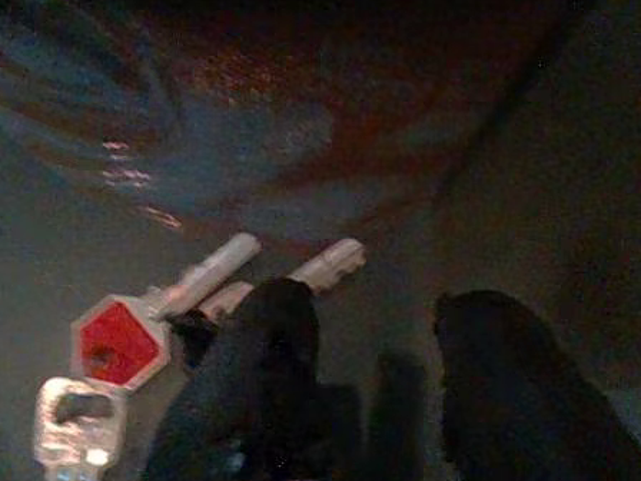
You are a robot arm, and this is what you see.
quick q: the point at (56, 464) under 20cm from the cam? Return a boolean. True
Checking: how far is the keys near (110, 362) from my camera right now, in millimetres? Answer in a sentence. The depth of the keys near (110, 362) is 129mm.
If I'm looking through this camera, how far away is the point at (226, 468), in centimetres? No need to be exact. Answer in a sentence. From the lens, the point at (226, 468) is about 6cm away.
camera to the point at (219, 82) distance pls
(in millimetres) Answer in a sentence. The distance from the camera to the point at (219, 82) is 154mm.
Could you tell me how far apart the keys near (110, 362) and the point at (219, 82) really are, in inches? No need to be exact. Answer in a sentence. Taking depth into account, the keys near (110, 362) and the point at (219, 82) are 3in apart.
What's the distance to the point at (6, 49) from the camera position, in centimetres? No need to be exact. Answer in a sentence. The point at (6, 49) sits 16cm from the camera.
